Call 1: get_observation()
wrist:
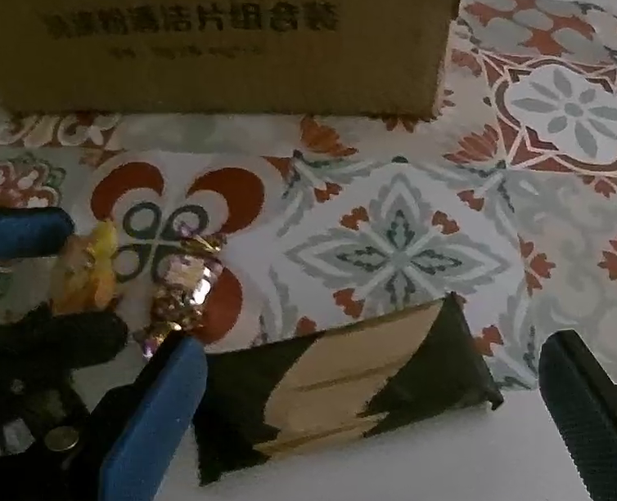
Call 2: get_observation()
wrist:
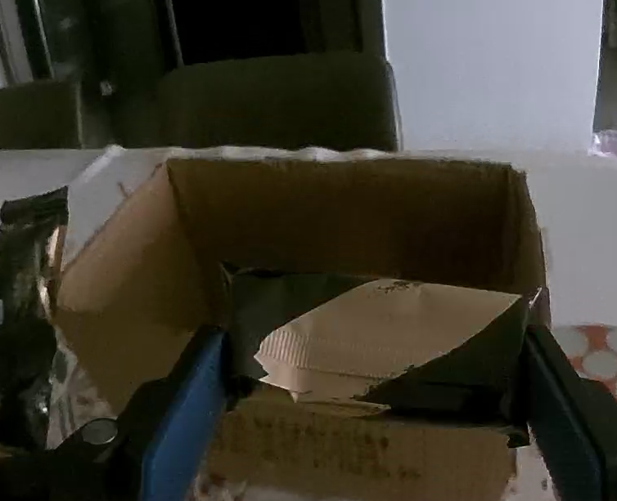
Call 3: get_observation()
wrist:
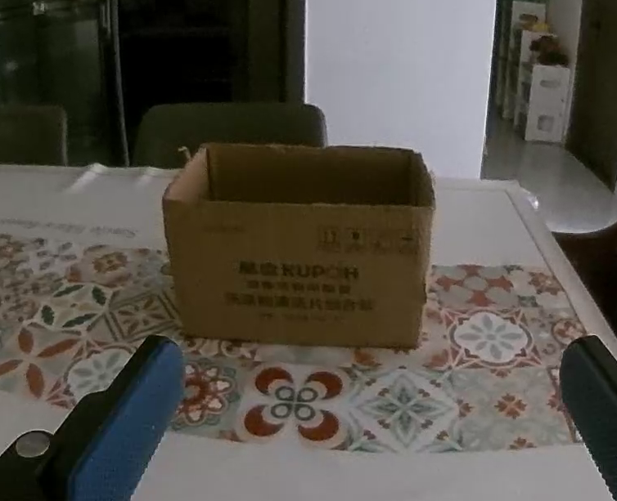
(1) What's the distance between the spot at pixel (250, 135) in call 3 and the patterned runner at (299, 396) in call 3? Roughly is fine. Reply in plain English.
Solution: Estimated: 60 centimeters.
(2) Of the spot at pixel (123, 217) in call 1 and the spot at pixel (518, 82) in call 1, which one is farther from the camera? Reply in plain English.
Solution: The spot at pixel (518, 82) in call 1 is the farther one.
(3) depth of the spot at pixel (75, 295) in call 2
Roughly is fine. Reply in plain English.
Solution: Its depth is about 25 centimeters.
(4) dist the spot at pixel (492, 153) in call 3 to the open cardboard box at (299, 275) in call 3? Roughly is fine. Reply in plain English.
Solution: Close to 316 centimeters.
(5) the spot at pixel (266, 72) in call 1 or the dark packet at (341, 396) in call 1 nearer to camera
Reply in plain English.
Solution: The dark packet at (341, 396) in call 1 is closer.
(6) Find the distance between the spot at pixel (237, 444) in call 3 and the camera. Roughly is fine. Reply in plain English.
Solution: Depth: 37 centimeters.
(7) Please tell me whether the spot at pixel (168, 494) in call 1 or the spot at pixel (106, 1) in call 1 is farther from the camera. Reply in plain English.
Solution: The farther one is the spot at pixel (106, 1) in call 1.
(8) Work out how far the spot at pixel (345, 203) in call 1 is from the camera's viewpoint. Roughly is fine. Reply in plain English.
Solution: 19 centimeters, roughly.
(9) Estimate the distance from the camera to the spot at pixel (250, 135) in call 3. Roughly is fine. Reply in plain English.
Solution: Its depth is about 91 centimeters.
